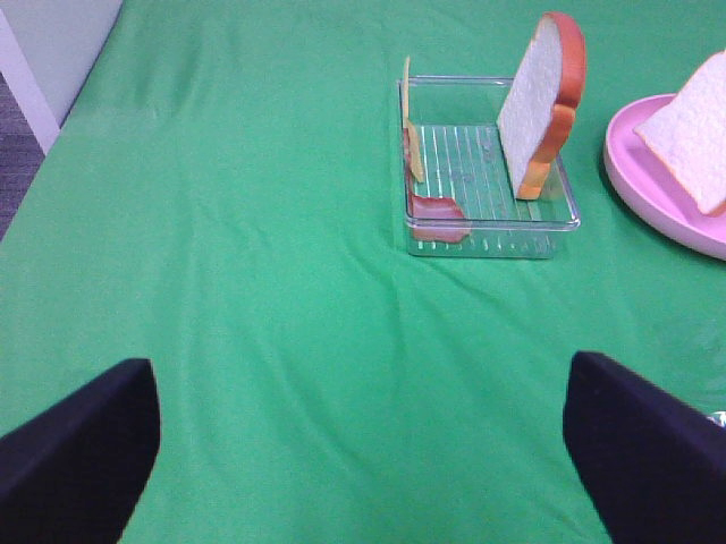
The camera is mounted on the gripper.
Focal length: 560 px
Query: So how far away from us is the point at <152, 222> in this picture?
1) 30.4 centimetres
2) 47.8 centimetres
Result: 2)
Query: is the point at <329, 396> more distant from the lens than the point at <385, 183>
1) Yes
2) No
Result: 2)
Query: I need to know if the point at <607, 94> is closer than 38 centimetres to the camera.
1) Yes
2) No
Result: 2)
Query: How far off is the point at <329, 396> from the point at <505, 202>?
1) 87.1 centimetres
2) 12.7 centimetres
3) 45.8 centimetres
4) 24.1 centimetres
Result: 4)
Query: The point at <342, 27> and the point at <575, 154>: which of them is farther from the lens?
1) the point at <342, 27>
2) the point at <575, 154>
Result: 1)
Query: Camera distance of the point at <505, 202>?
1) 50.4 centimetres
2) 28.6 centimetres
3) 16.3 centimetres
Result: 1)
